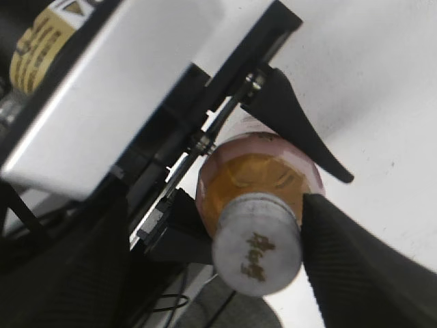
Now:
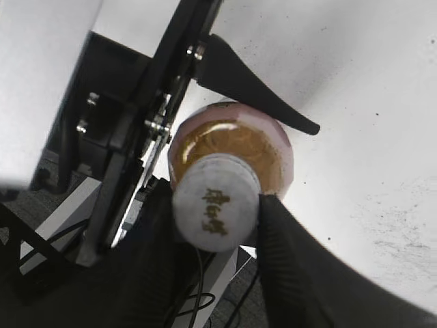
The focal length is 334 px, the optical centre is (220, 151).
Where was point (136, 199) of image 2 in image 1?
[157, 208]
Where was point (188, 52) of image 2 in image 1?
[247, 79]
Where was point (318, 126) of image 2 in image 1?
[352, 176]
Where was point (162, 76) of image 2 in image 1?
[217, 98]
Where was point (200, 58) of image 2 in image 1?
[258, 88]
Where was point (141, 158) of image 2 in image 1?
[169, 168]
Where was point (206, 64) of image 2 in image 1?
[263, 96]
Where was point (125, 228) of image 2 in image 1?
[140, 235]
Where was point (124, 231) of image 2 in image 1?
[137, 238]
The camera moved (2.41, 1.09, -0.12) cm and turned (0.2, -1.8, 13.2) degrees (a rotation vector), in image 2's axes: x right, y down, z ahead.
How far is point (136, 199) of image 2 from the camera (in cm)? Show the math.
Match in image 1: (157, 208)
Lens distortion: small
Without the rotation = (157, 208) rotated by (-0.2, 1.8, -13.2) degrees = (182, 221)
Shift in x = 182 - 136 = 46 px
Pixels from centre = 182 - 220 = -38 px
Depth = (focal length * move right - pixels from centre * move ahead) / shift = (334 * 2.41 - (-38) * (-0.12)) / 46 = (804.94 - 4.56) / 46 = 800.38 / 46 = 17.4 cm
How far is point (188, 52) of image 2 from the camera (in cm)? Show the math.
Match in image 1: (247, 79)
Lens distortion: small
Without the rotation = (247, 79) rotated by (-0.2, 1.8, -13.2) degrees = (240, 75)
Shift in x = 240 - 188 = 52 px
Pixels from centre = 240 - 220 = 20 px
Depth = (focal length * move right - pixels from centre * move ahead) / shift = (334 * 2.41 - 20 * (-0.12)) / 52 = (804.94 - (-2.4)) / 52 = 807.34 / 52 = 15.5 cm
